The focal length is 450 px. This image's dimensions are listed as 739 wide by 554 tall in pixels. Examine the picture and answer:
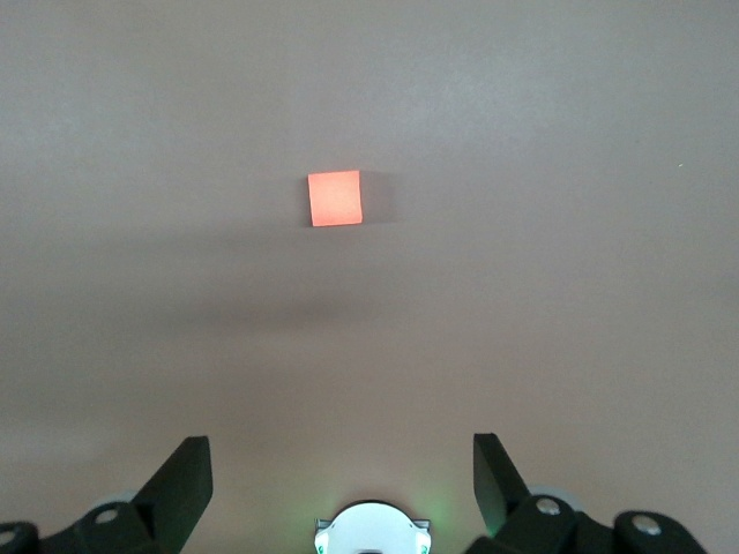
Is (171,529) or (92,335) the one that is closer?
(171,529)

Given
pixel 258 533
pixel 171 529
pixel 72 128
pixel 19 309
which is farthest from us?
pixel 258 533

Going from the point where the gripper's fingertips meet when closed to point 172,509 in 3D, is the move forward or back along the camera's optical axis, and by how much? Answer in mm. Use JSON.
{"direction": "back", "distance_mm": 44}

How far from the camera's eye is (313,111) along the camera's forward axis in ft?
1.863

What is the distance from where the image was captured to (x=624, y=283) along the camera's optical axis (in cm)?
61.5

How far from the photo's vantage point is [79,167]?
594 mm

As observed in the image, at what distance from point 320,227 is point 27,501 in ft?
2.253

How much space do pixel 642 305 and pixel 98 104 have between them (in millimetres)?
780

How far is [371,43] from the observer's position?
54.5 cm

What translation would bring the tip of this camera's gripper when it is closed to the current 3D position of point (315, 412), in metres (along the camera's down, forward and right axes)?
(0.145, 0.518, -0.076)

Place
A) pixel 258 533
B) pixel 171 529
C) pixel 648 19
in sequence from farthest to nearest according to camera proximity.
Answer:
pixel 258 533 → pixel 648 19 → pixel 171 529

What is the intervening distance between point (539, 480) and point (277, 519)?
43.2 centimetres

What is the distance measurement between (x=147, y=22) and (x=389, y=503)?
0.767 m

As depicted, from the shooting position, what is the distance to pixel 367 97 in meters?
0.562

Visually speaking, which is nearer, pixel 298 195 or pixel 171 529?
pixel 171 529

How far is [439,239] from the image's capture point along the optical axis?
23.89 inches

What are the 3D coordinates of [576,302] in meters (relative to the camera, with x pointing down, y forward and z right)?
(0.034, 0.624, 0.287)

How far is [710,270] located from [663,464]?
1.024 ft

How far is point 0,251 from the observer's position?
62.7cm

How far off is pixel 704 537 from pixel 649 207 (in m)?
0.561

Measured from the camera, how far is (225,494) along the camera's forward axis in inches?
28.66

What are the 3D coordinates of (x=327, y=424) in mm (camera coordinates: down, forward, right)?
(224, 687, -69)

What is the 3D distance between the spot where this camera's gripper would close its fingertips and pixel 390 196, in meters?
0.463

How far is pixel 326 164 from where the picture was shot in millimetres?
585

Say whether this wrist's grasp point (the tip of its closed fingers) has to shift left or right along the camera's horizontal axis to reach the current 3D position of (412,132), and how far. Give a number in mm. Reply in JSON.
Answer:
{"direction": "right", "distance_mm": 62}

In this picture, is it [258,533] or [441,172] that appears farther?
[258,533]

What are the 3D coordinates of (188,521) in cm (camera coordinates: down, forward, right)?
(7.0, 12.8, -5.3)
